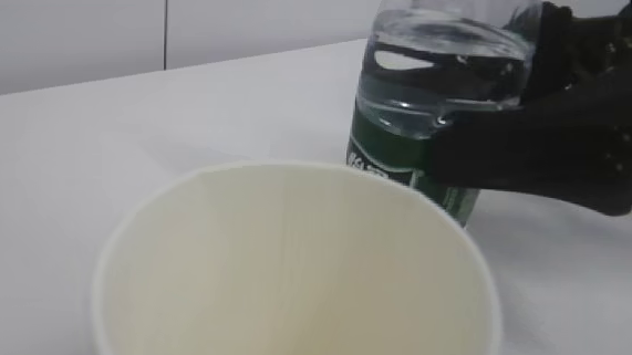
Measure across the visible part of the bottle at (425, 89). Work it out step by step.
Real span ≈ 5.3 cm
Endpoints: (362, 71), (495, 110)
Span in pixels = √((495 - 362)² + (110 - 71)²) = 139 px
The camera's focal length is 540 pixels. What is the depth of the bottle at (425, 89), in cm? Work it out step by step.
Depth = focal length · real span / span in pixels = 540 · 5.3 / 139 = 20.6 cm
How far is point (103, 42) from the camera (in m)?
0.421
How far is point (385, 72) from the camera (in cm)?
21.0
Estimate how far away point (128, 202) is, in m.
0.272
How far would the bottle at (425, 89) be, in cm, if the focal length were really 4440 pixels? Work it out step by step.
Depth = focal length · real span / span in pixels = 4440 · 5.3 / 139 = 169.3 cm
